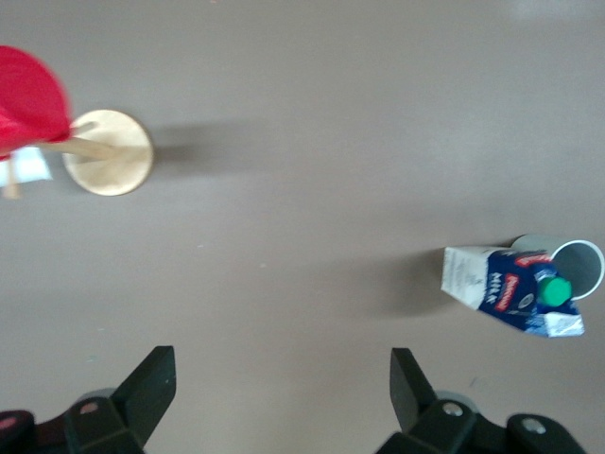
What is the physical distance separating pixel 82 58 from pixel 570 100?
0.741 metres

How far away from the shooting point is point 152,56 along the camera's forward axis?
1.742 ft

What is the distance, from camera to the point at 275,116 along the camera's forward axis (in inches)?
21.64

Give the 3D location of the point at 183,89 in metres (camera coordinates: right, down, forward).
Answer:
(-0.180, -0.209, 0.539)

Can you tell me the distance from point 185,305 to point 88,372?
192mm

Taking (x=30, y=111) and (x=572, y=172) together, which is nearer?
(x=30, y=111)

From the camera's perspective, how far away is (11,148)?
0.279 metres

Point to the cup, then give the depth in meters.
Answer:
(579,267), 0.532 meters

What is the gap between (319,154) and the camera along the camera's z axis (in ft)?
1.835

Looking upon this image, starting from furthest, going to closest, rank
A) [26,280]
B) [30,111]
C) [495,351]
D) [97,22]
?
1. [495,351]
2. [26,280]
3. [97,22]
4. [30,111]

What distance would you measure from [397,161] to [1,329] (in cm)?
66.8

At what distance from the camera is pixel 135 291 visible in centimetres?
56.9

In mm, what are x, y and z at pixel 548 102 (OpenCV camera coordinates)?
(380, -201, 568)

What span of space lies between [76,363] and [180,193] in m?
0.321

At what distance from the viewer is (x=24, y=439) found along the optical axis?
97 mm

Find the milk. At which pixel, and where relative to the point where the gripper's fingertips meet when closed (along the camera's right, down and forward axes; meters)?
(510, 288), offset (0.250, 0.005, 0.260)

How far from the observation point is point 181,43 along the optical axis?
0.531 meters

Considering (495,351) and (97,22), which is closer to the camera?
(97,22)

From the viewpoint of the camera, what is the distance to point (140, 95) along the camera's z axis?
1.760 feet
